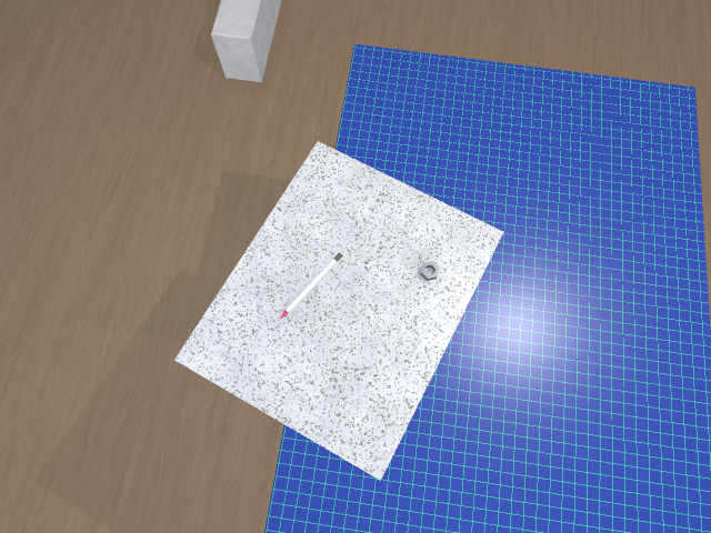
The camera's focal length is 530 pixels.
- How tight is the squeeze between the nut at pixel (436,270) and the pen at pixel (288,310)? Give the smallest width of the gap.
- about 13 centimetres
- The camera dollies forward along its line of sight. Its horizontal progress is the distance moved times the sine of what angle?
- about 18°
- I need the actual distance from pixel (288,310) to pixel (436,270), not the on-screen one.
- about 24 centimetres
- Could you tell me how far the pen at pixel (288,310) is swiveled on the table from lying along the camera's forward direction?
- about 40°
